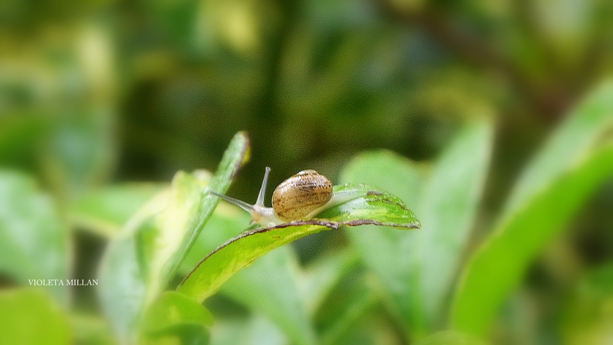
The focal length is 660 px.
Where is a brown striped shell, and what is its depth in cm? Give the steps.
Pixel: (301, 195)
Endpoints: (274, 209), (329, 180)
Apparent span = √((329 − 274)² + (209 − 180)²) = 62 px
Physical span ≈ 1.3 cm
Depth = focal length × physical span / apparent span = 660 × 1.3 / 62 = 13.8 cm
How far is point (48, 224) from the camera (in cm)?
15.1
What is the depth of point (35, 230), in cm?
14.9
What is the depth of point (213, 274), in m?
0.10
